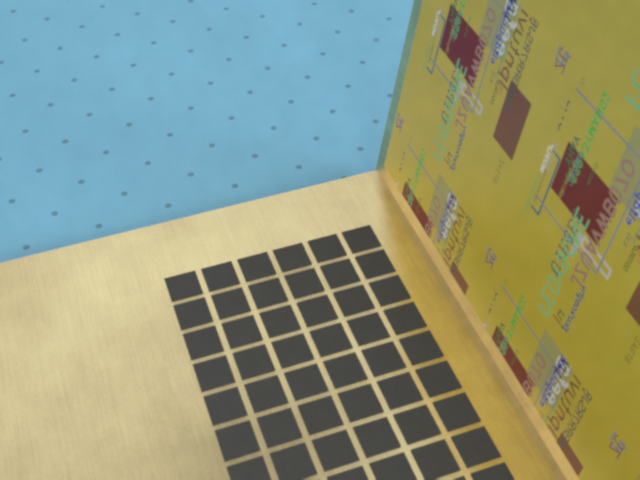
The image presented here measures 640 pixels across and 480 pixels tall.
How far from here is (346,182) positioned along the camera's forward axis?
0.525 m

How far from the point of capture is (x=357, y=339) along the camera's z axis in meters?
0.446

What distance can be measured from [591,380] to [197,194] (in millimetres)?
256

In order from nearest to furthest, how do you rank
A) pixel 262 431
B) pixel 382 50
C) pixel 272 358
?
pixel 262 431 → pixel 272 358 → pixel 382 50

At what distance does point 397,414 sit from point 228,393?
7.6cm

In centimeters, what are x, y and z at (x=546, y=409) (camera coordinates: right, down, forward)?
(9.6, 7.2, 40.1)

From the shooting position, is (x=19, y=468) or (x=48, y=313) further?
(x=48, y=313)

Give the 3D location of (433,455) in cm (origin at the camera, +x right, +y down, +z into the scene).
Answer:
(4.8, 9.1, 40.2)

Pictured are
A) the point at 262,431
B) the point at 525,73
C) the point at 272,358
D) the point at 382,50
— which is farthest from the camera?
the point at 382,50

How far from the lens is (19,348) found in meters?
0.445

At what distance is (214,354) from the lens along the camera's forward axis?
0.441m

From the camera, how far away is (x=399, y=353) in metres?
0.440

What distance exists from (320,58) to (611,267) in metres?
0.329

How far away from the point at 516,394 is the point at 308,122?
0.763 ft

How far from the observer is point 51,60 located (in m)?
0.630

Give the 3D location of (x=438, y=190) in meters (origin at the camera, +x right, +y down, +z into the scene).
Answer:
(0.058, -0.024, 0.465)

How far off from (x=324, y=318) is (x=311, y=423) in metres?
0.060

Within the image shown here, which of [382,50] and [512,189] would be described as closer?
[512,189]

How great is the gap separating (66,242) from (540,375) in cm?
26.1

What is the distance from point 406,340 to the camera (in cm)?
44.5

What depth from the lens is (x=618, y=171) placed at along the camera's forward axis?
33.5cm

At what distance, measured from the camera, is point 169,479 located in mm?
395
